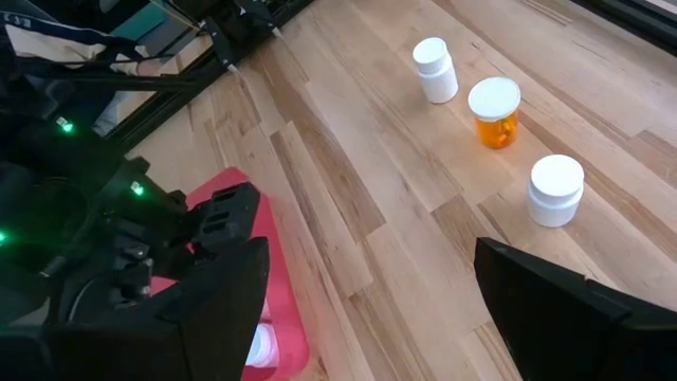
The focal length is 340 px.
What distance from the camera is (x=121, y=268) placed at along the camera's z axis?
22.7 centimetres

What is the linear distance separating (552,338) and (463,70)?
40.6 centimetres

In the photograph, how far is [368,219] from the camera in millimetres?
398

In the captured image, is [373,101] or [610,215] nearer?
[610,215]

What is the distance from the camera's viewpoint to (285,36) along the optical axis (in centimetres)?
61.9

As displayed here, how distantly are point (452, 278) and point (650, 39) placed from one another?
1.008 ft

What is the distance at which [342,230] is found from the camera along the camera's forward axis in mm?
408

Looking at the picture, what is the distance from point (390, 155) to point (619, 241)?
0.236m

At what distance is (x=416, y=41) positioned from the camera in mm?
475

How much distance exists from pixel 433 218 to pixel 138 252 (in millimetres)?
271

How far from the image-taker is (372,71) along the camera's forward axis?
48.9 centimetres

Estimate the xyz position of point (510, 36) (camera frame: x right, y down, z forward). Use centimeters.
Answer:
(20.1, -18.7, 41.2)

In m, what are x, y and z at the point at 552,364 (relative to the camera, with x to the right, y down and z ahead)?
(0.045, 0.038, 0.073)

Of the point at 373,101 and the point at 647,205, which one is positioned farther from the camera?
the point at 373,101

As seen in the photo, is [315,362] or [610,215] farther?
[315,362]

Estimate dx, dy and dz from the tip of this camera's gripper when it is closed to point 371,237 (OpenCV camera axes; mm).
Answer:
(21, 34, 278)

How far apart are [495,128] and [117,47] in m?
1.503

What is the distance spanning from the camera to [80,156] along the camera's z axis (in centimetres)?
22.0

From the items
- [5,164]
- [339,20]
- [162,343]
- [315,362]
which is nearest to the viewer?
[162,343]

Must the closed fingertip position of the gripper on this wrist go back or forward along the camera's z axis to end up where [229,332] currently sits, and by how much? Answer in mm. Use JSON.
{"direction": "back", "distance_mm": 33}

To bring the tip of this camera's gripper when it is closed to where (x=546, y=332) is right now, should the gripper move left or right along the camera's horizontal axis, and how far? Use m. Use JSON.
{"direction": "right", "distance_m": 0.034}

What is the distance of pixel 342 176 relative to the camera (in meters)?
0.439

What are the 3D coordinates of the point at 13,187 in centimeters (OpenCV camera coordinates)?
(-17.3, -0.2, 17.7)

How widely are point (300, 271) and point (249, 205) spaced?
0.169 m

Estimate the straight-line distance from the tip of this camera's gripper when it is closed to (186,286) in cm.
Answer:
5.7

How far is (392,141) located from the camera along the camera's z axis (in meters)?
0.427

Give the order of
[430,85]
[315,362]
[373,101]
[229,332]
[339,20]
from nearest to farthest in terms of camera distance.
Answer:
[229,332] → [315,362] → [430,85] → [373,101] → [339,20]
